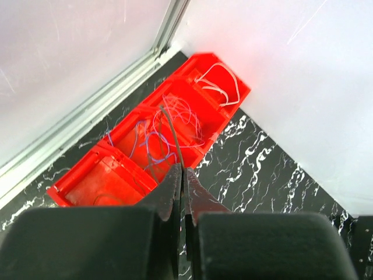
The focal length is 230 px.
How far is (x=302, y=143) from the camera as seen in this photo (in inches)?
24.91

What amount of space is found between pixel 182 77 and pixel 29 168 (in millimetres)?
370

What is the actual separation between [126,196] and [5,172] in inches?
9.02

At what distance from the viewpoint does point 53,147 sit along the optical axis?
463mm

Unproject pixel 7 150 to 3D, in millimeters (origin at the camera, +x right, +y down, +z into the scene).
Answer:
(-331, 15, 413)

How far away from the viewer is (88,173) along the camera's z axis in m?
0.45

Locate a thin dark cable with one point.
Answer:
(175, 137)

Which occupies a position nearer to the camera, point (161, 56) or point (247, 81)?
point (247, 81)

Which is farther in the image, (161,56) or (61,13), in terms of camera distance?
(161,56)

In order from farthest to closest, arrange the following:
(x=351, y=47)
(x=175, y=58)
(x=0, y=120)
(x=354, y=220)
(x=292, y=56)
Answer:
(x=354, y=220)
(x=175, y=58)
(x=292, y=56)
(x=351, y=47)
(x=0, y=120)

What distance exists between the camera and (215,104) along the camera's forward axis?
21.05 inches

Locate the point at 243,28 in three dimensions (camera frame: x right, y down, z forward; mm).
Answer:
(122, -248, 491)

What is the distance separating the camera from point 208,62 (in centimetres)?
60.2

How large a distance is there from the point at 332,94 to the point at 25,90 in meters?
0.57

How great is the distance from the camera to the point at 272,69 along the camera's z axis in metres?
0.52

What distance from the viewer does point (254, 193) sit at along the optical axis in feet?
1.98

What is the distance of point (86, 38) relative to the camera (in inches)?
13.95

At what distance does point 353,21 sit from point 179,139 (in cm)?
36.5
